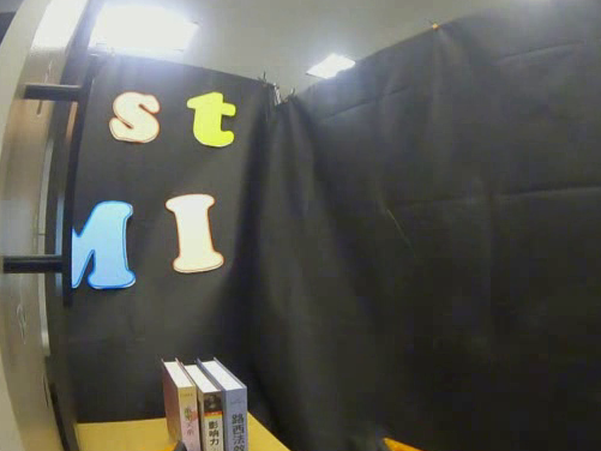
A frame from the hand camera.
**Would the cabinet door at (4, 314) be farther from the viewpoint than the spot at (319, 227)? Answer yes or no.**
No.

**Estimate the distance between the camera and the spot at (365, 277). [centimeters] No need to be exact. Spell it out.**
Ninety-nine centimetres.

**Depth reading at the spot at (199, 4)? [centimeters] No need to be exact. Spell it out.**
Two hundred seven centimetres.

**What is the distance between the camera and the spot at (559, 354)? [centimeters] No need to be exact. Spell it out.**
Fifty-six centimetres.

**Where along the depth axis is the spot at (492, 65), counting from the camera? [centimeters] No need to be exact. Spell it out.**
Seventy-five centimetres.

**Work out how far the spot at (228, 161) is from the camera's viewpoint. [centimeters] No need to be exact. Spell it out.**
One hundred thirty centimetres.

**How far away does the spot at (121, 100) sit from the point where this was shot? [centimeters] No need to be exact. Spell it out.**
One hundred thirteen centimetres.

